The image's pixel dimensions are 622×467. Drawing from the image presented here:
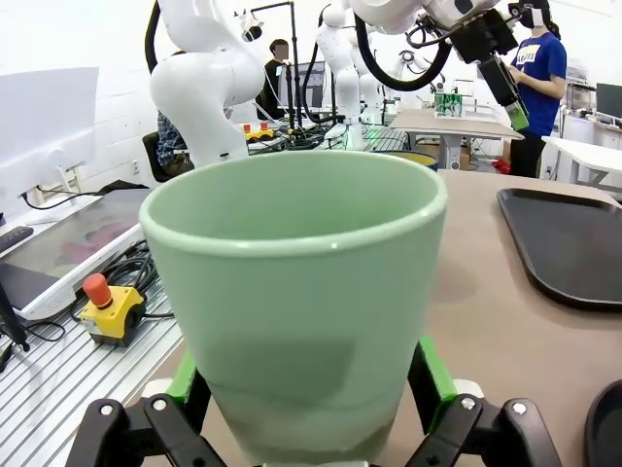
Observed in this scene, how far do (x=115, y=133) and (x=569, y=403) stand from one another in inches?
125.69

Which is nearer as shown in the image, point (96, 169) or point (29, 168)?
point (29, 168)

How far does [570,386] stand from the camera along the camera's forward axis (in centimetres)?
19.1

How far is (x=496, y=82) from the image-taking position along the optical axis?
37.9 centimetres

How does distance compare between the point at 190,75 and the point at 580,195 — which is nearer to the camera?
the point at 190,75

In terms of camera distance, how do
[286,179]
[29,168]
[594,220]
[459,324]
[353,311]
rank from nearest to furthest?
[353,311] → [286,179] → [459,324] → [594,220] → [29,168]

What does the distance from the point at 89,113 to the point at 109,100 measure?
68.76 inches

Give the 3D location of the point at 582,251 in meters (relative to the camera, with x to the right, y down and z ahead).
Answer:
(0.345, 0.012, 0.353)

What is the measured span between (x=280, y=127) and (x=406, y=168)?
220.4 centimetres

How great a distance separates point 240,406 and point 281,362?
0.029 m

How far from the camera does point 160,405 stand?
8.6cm

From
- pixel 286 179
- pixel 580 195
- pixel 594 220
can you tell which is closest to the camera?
pixel 286 179

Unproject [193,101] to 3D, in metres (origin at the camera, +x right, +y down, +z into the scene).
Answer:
(-0.193, -0.229, 0.521)

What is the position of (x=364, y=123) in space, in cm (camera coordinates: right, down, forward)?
(35.4, -79.7, 225.3)

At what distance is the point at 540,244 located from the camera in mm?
378

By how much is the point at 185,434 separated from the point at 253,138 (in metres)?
1.822

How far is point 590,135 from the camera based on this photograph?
2685 millimetres

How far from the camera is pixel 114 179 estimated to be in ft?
8.633

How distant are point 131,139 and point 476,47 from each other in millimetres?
3062

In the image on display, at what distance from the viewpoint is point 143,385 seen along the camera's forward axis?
1.292ft

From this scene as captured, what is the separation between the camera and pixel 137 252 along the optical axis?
69.6 centimetres

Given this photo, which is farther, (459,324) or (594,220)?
(594,220)

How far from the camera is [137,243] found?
710 mm
